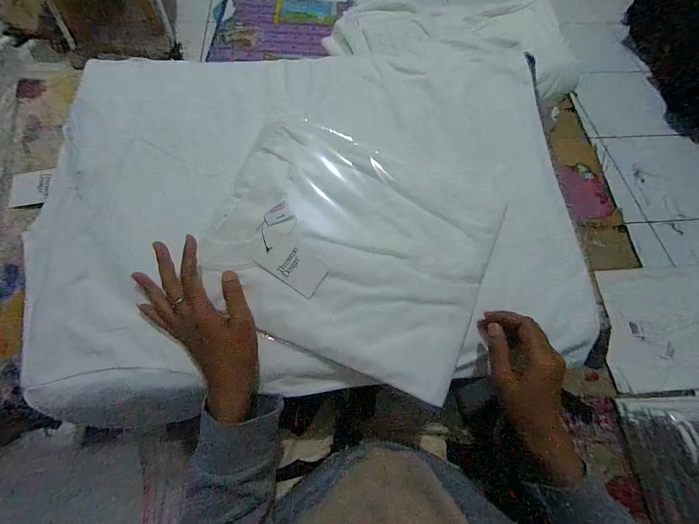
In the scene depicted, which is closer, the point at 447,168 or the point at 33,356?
the point at 33,356

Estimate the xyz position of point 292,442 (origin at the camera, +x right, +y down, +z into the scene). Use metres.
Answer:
(-0.078, 0.248, 0.428)

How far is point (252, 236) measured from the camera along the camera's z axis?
0.362 metres

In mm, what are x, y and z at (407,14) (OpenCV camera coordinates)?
(163, -695, 878)

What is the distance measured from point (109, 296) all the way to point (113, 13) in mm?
1233

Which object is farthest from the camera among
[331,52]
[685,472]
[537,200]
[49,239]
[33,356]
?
[331,52]

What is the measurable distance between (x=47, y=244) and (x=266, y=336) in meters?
0.262

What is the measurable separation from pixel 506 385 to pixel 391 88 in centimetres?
41.1

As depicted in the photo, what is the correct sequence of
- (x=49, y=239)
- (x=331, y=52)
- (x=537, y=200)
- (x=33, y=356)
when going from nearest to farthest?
(x=33, y=356) → (x=49, y=239) → (x=537, y=200) → (x=331, y=52)

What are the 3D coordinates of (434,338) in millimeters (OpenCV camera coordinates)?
(96, 86, 353)

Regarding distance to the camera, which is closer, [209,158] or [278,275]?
[278,275]

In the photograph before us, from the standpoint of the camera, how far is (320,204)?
377 millimetres

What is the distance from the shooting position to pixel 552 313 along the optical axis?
1.241 feet

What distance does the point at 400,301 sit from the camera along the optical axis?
356mm

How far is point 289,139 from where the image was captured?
0.403 m

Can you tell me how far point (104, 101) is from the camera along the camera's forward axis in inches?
16.02

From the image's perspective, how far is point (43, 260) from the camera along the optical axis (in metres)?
0.339

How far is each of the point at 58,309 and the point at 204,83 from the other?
1.115 feet

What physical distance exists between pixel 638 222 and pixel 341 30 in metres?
0.960

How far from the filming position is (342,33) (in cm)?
84.0

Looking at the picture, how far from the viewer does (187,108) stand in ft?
1.382

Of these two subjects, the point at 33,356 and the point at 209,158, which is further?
the point at 209,158

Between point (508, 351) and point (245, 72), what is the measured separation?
19.79 inches
